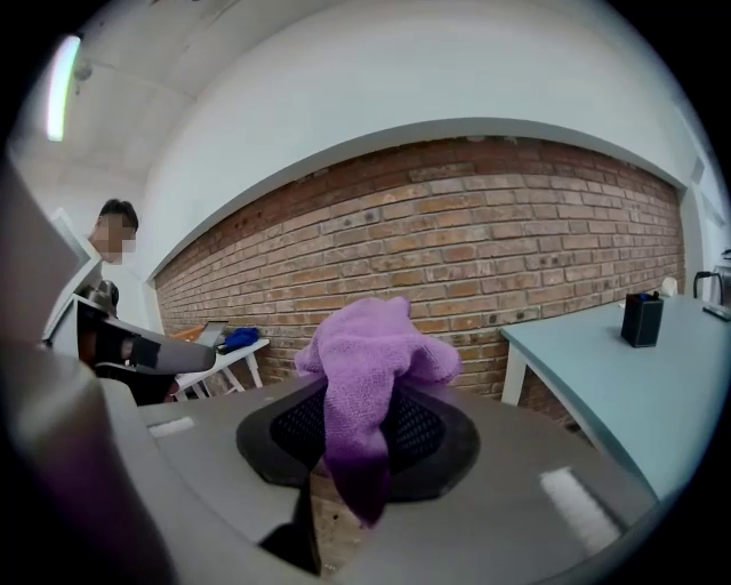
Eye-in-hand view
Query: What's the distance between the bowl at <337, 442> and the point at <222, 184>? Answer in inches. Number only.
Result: bowl not visible
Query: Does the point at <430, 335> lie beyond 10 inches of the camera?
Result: yep
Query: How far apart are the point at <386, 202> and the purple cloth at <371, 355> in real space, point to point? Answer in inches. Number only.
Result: 23.1
